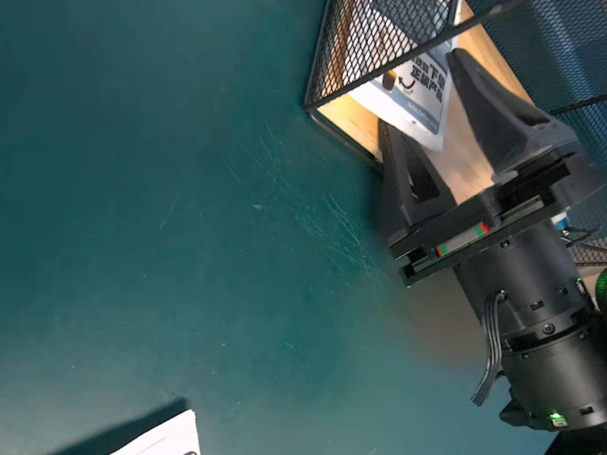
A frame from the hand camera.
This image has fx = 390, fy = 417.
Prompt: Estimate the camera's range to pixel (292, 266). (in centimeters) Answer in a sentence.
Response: Pixel (292, 266) is at a depth of 23.7 cm.

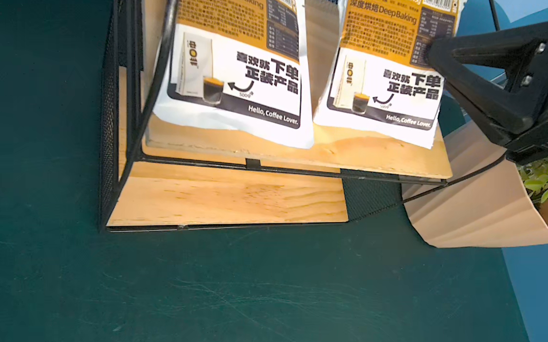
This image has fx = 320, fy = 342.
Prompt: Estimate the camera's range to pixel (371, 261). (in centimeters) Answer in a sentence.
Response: Pixel (371, 261) is at a depth of 43.3 cm.

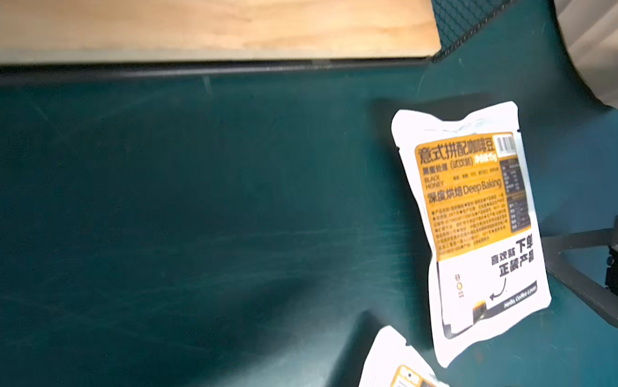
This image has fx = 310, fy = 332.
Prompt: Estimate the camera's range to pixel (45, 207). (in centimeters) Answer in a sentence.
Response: Pixel (45, 207) is at a depth of 11.4 cm.

